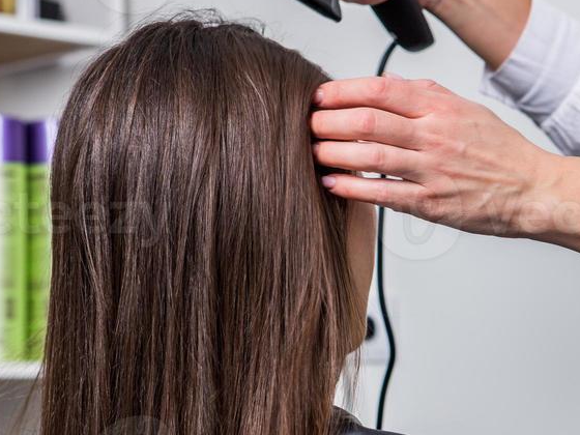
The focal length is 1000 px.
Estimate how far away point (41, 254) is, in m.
1.587
